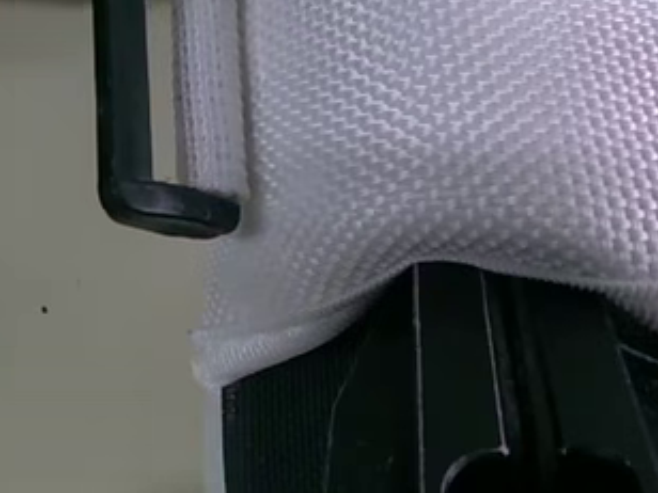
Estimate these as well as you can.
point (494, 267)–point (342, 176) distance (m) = 0.017
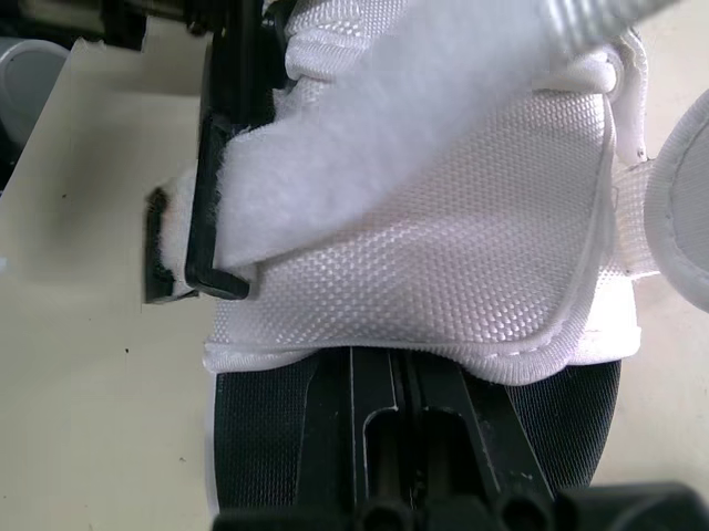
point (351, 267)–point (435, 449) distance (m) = 0.030
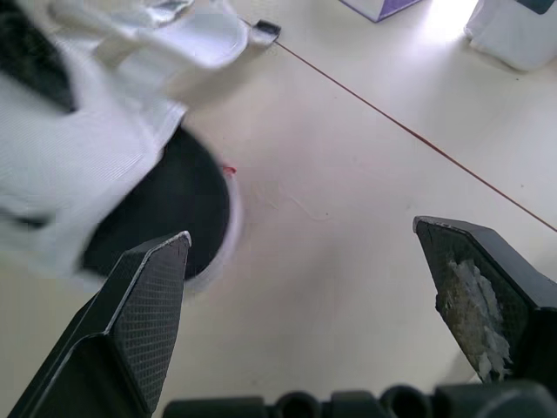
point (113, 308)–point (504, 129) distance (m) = 0.322
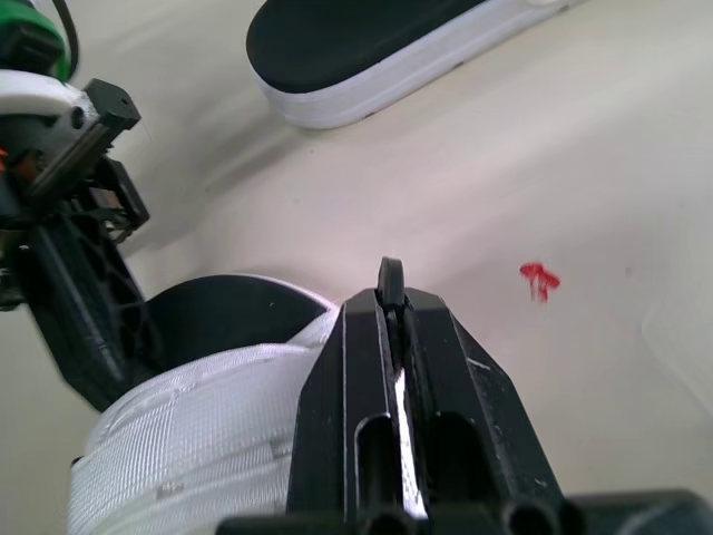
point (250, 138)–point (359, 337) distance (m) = 0.154
